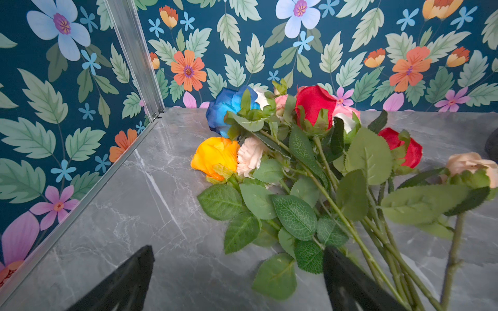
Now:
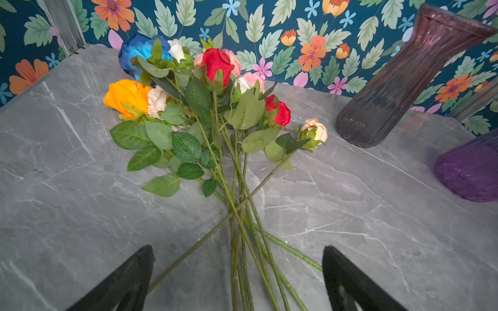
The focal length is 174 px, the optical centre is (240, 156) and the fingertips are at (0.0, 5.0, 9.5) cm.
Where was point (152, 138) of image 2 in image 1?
[248, 205]
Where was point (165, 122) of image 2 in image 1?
[257, 181]
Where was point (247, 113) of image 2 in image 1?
[370, 160]
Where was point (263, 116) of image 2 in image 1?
[391, 160]
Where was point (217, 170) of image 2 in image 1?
[348, 249]
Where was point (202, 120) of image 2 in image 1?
[319, 179]
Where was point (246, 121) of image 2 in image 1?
[373, 171]
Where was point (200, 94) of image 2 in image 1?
[304, 144]
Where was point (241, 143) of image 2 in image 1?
[381, 207]
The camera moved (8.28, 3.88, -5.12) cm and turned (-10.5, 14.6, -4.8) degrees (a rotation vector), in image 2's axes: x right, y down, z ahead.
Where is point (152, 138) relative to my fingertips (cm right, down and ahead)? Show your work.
Same point in image 1: (248, 205)
Lens distortion: small
Corrected for the turn = (248, 205) rotated by (10.5, -14.6, 4.8) degrees = (201, 171)
Parallax in x = 201 - 152 = 49 px
Pixels from centre = 201 - 240 = -39 px
Depth = (focal length * move right - pixels from centre * move ahead) / parallax = (174 * 8.28 - (-39) * (-5.12)) / 49 = (1440.72 - 199.68) / 49 = 1241.04 / 49 = 25.3 cm
Right of the camera ≈ -12.9 cm
Down from the camera ≈ -2.5 cm
From the fingertips = (right, down, depth) - fingertips = (-12.9, -2.5, 25.3) - (0.0, 5.0, 9.5) = (-12.9, -7.5, 15.8) cm
Is that point where the fingertips would close? no
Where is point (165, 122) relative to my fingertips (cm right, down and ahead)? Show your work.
Same point in image 1: (257, 181)
Lens distortion: small
Corrected for the turn = (257, 181) rotated by (10.5, -14.6, 4.8) degrees = (212, 148)
Parallax in x = 212 - 165 = 47 px
Pixels from centre = 212 - 240 = -28 px
Depth = (focal length * move right - pixels from centre * move ahead) / parallax = (174 * 8.28 - (-28) * (-5.12)) / 47 = (1440.72 - 143.36) / 47 = 1297.36 / 47 = 27.6 cm
Right of the camera ≈ -12.0 cm
Down from the camera ≈ -5.1 cm
From the fingertips = (right, down, depth) - fingertips = (-12.0, -5.1, 27.6) - (0.0, 5.0, 9.5) = (-12.0, -10.1, 18.1) cm
Is that point where the fingertips would close? no
